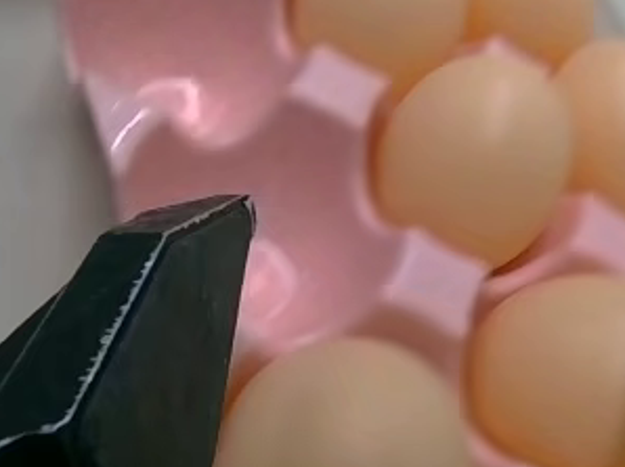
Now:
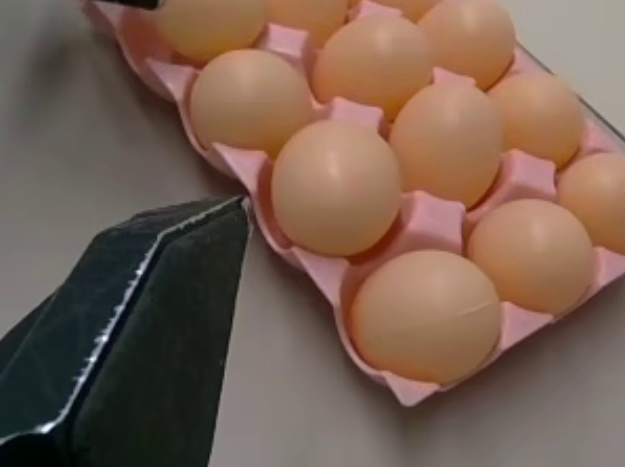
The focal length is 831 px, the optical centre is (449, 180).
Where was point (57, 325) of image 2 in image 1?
on the gripper
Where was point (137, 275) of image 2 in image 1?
on the gripper
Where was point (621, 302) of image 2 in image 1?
out of view
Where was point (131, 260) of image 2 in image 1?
on the gripper
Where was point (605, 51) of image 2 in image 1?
out of view
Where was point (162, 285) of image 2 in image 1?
on the gripper
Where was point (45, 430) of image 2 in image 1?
on the gripper
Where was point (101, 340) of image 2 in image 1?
on the gripper
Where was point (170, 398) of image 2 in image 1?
on the gripper
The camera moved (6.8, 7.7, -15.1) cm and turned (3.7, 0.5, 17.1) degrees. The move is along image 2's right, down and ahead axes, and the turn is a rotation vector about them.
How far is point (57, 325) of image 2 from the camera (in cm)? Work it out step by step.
In image 1: it moves with the camera, so can't triangulate
Depth by eye ≈ 6.4 cm
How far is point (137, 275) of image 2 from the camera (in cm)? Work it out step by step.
In image 1: it moves with the camera, so can't triangulate
Depth by eye ≈ 6.9 cm
